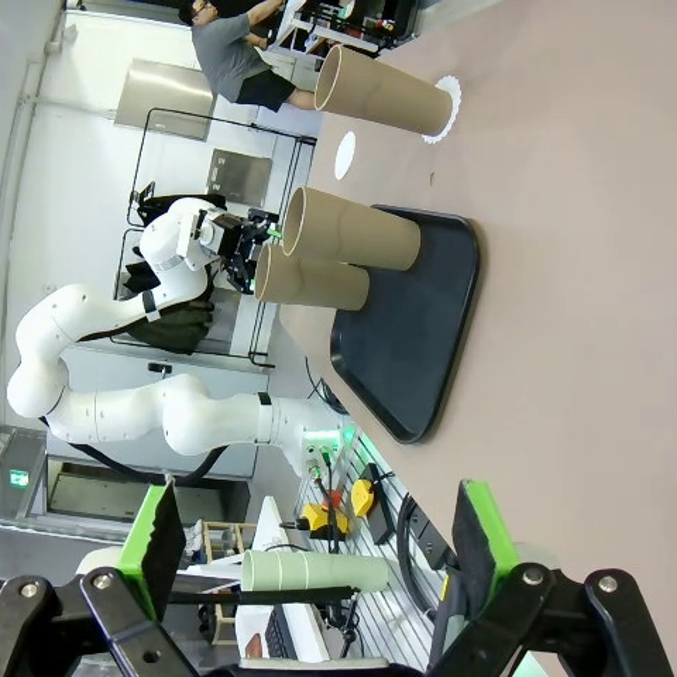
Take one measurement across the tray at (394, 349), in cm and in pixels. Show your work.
Actual size ≈ 26.4 cm
Edges: (372, 412), (436, 213)
Apparent size = sqrt((436 - 372)^2 + (412 - 213)^2) = 209 px
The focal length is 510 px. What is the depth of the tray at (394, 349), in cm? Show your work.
Depth = focal length * actual size / apparent size = 510 * 26.4 / 209 = 64.4 cm
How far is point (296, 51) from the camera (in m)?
3.231
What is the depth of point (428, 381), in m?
0.562
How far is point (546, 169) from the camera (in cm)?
40.9
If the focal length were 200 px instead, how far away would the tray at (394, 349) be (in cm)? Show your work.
Depth = focal length * actual size / apparent size = 200 * 26.4 / 209 = 25.3 cm
